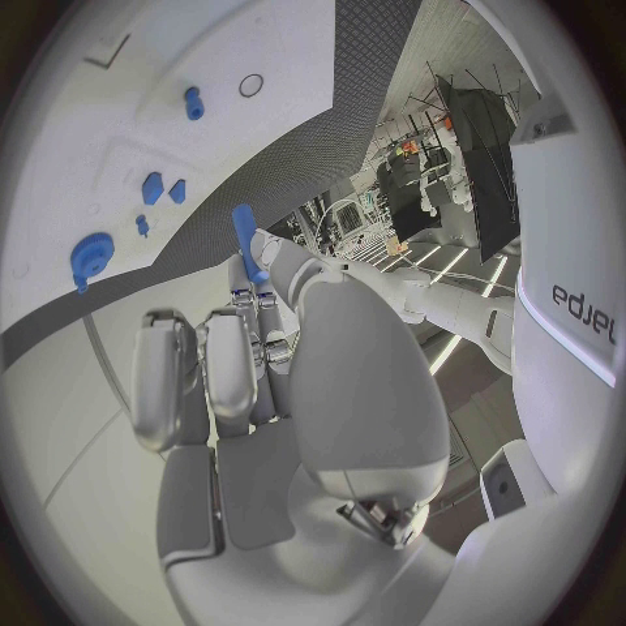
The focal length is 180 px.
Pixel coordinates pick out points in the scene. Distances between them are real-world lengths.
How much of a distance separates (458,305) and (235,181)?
484 mm

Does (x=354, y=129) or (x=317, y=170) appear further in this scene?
(x=317, y=170)

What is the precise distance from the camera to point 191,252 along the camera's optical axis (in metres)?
0.377

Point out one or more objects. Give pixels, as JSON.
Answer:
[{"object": "blue peg", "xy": [245, 226]}]

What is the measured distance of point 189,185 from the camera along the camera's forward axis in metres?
0.172

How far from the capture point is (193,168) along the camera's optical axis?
15.1 centimetres

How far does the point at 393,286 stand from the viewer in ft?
1.212

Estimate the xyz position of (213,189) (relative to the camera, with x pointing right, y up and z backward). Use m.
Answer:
(-0.138, 0.146, -0.216)

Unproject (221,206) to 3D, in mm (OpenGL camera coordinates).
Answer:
(-160, 158, -285)

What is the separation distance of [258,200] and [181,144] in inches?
10.20

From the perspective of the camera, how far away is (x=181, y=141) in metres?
0.108

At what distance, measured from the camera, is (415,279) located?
37.7cm

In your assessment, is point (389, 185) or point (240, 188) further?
point (389, 185)

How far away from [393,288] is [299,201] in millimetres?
359

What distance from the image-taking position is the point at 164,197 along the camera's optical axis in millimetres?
156

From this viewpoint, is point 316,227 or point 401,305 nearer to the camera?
point 401,305

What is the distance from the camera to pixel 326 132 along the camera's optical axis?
0.228 meters

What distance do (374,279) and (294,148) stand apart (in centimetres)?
24.6
